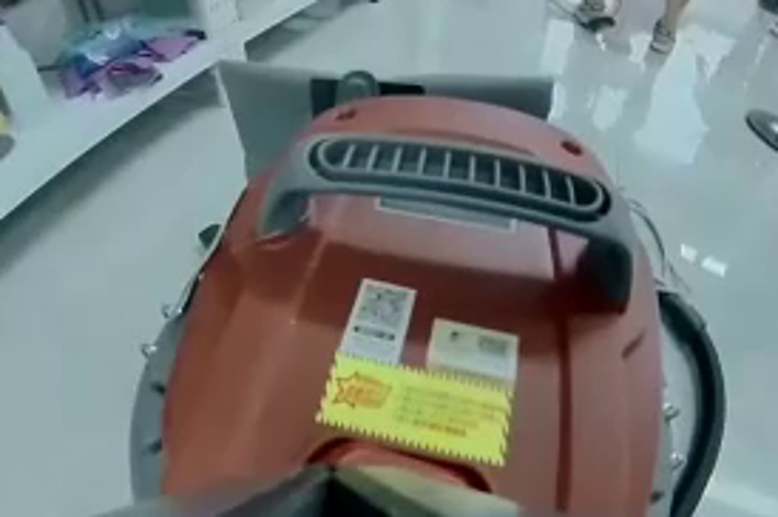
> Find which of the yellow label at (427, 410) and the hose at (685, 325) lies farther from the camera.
The hose
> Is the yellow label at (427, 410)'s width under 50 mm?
Yep
